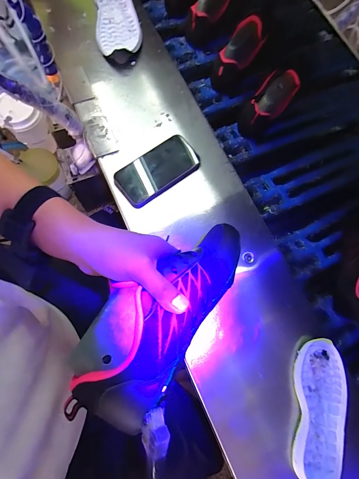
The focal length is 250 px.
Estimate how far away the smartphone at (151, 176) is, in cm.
48.4
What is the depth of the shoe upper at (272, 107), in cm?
51.4
